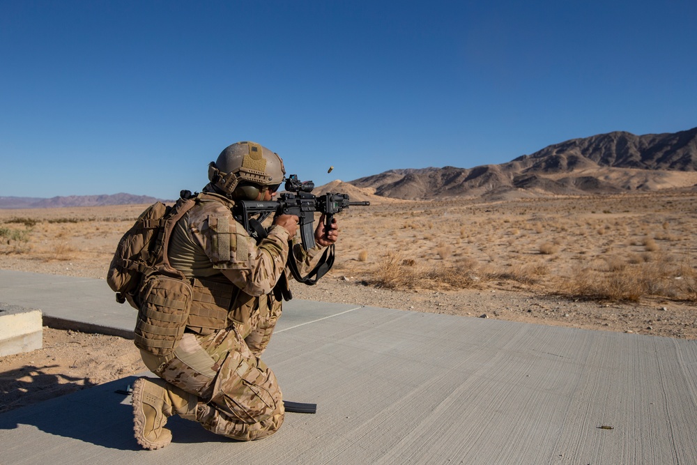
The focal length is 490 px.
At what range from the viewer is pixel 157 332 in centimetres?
227

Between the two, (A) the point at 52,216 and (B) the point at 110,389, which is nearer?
(B) the point at 110,389

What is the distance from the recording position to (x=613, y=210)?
1432 inches

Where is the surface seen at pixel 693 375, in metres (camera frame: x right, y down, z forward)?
(2.45, 1.01, 3.47)

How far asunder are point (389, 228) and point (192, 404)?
77.5 feet

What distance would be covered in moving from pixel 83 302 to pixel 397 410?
16.1 ft

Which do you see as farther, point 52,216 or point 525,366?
point 52,216

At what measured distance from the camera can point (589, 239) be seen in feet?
58.6

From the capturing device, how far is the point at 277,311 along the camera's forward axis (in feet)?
9.59

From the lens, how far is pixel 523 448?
2.49 meters

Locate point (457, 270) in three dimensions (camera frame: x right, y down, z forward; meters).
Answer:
(2.26, 0.78, 10.14)

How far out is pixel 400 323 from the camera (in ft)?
16.4

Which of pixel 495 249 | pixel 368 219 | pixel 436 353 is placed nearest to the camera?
pixel 436 353

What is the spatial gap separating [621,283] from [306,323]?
5143 mm

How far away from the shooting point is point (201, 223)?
2318 millimetres

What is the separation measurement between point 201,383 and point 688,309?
22.3 ft

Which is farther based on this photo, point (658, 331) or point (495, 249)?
point (495, 249)

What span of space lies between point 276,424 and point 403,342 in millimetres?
1986

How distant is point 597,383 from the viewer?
335 cm

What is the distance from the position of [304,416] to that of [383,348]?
1.38 metres

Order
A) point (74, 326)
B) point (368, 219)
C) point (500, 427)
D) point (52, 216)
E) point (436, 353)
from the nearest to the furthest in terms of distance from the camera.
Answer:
point (500, 427) → point (436, 353) → point (74, 326) → point (368, 219) → point (52, 216)

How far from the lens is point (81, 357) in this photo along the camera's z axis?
14.3 ft

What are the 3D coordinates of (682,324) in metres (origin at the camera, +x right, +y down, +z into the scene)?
(3.95, 1.09, 5.79)
